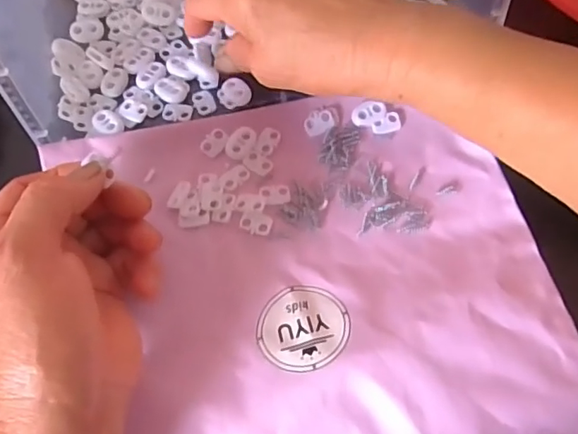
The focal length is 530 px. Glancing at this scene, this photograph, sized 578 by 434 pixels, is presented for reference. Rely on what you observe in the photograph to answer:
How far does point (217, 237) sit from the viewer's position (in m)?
0.306

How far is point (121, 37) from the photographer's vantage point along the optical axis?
0.360 m

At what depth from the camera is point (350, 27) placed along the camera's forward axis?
0.833ft

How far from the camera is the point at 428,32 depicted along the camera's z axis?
244 millimetres

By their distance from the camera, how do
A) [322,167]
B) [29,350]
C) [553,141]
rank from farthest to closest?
[322,167] > [553,141] > [29,350]

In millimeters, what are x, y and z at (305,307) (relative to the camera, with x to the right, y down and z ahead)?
(9, 47, 282)

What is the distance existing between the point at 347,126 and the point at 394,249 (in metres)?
0.087

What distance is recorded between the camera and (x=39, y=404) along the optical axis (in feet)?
0.666

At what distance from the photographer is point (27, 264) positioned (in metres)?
0.212

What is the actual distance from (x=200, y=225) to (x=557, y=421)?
21.3 cm

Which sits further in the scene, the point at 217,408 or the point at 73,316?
the point at 217,408

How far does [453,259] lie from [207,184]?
146 mm

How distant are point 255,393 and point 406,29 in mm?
186

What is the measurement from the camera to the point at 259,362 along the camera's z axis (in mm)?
268

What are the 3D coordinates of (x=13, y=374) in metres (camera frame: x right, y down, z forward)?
(-0.106, 0.060, 0.205)

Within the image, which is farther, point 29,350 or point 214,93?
point 214,93

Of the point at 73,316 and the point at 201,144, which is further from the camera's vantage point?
the point at 201,144

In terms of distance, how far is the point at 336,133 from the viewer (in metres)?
0.329

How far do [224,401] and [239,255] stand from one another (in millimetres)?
80

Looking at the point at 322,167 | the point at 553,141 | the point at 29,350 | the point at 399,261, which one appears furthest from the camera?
the point at 322,167

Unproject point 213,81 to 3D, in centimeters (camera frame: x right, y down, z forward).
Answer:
(-4.9, -8.7, 34.3)

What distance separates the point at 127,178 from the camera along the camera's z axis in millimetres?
315

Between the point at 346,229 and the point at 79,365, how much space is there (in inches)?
6.21
